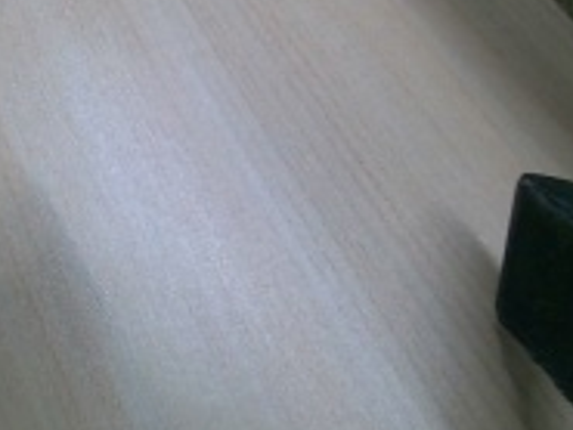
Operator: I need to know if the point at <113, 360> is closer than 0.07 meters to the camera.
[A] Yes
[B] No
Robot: [B]
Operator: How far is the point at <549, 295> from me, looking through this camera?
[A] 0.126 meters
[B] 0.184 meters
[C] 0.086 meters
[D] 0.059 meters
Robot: [C]
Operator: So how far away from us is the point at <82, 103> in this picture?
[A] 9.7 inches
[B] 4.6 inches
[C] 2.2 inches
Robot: [B]
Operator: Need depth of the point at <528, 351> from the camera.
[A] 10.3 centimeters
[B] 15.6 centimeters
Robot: [A]
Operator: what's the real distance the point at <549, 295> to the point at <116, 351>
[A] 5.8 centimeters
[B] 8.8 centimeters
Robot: [A]
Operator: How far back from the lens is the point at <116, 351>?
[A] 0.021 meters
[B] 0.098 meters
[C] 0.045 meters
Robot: [B]
